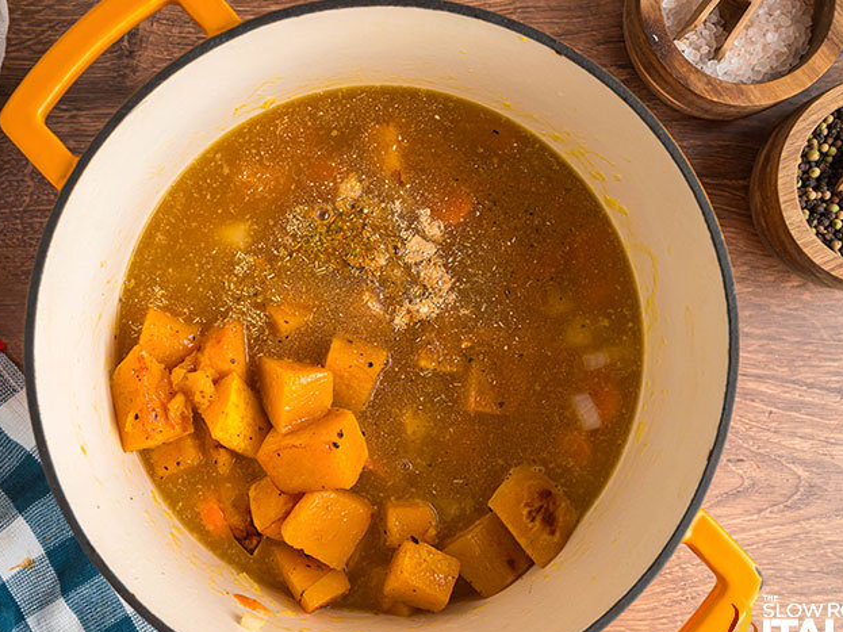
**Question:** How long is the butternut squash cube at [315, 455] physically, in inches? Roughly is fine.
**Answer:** 2 inches

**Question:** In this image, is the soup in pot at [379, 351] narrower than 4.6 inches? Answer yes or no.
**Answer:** no

